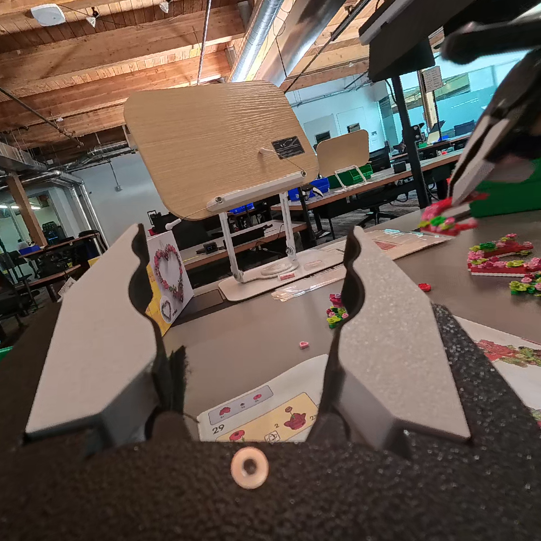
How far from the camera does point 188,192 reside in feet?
1.565

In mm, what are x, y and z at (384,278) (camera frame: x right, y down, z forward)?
(36, 2, 101)

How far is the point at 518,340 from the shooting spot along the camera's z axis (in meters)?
0.251

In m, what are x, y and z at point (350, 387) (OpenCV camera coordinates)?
(0.017, 0.025, 0.072)

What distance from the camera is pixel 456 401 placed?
6.9cm

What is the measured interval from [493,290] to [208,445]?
1.195ft

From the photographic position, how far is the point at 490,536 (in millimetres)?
48

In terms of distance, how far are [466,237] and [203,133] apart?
45.9 cm

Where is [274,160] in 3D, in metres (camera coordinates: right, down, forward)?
(0.005, -0.214, 0.581)

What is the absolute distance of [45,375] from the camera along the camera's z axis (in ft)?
0.214

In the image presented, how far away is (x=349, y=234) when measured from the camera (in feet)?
0.417

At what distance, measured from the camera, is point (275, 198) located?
3168mm

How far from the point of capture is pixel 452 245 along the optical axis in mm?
486

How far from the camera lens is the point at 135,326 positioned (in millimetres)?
78
